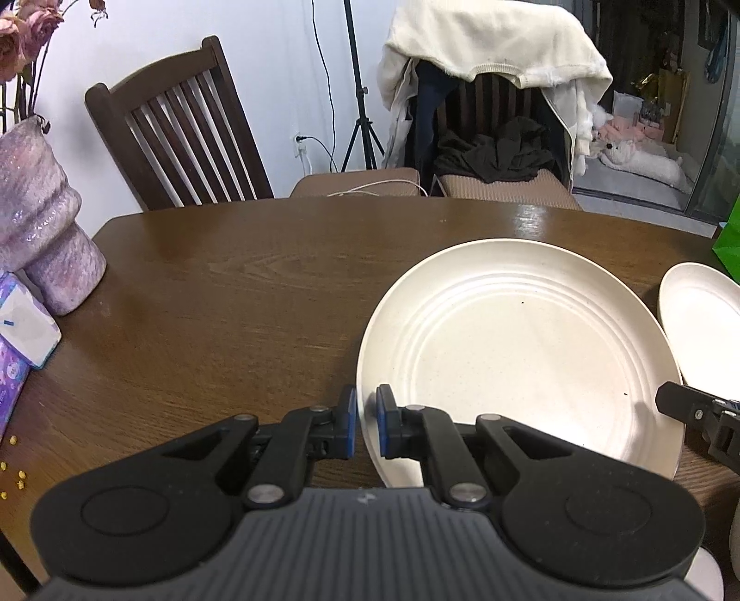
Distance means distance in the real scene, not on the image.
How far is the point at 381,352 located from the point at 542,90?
1.012m

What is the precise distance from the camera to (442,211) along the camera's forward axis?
35.4 centimetres

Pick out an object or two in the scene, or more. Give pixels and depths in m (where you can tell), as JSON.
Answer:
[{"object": "cream ridged plate", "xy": [523, 351], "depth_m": 0.203}, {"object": "pink vase", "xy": [42, 240]}, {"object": "brown table", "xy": [231, 287], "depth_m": 0.315}]

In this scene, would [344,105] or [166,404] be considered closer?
[166,404]

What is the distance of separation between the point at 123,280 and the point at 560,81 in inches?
43.37

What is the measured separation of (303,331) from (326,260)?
8.3 centimetres

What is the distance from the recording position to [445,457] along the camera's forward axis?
7.3 cm

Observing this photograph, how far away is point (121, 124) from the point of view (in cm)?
43.2

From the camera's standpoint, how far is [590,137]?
2.731ft

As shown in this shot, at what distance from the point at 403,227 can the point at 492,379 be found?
197mm

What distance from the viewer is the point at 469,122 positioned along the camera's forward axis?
910 millimetres

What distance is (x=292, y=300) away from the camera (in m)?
0.295

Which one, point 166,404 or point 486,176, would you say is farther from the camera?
point 486,176

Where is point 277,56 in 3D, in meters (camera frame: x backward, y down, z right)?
(-0.968, -0.905, -0.323)

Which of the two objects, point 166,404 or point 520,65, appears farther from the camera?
point 520,65

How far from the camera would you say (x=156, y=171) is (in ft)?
1.876

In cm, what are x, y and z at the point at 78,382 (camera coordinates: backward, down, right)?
(-25.8, 7.5, -29.9)

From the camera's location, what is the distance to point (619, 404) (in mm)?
170
